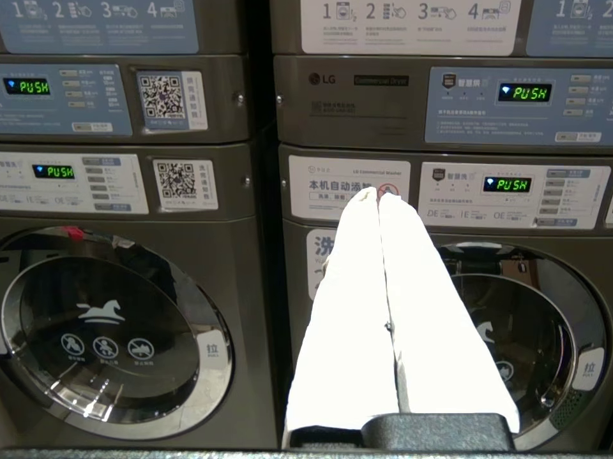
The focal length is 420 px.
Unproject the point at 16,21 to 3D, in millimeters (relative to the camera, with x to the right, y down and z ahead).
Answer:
(-408, -294, 628)

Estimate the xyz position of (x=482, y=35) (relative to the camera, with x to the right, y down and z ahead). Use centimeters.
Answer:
(23.2, -25.6, 53.5)

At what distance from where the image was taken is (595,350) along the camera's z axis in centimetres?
73.2

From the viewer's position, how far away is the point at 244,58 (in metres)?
0.643

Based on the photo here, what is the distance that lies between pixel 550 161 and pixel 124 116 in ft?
2.125

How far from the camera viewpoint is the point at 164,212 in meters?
0.736

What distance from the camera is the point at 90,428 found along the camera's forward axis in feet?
3.301

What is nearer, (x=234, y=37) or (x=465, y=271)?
(x=234, y=37)

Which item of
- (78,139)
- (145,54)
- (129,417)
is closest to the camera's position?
(145,54)

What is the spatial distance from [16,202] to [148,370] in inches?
16.42

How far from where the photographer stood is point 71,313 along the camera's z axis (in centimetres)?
88.7

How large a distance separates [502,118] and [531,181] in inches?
4.31

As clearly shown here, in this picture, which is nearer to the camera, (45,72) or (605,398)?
(45,72)

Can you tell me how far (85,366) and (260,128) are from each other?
0.663 metres

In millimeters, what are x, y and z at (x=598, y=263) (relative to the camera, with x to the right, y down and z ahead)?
(487, 57, 656)

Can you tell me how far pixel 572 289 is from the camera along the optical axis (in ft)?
2.252

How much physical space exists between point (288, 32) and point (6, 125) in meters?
0.475

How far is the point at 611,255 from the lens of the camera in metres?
0.648

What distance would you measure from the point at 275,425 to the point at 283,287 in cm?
36.2

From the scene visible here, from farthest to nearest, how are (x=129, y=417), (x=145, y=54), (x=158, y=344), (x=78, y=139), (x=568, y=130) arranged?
(x=129, y=417)
(x=158, y=344)
(x=78, y=139)
(x=145, y=54)
(x=568, y=130)

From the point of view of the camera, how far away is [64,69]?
0.649 m

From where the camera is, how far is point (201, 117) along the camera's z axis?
66.1cm
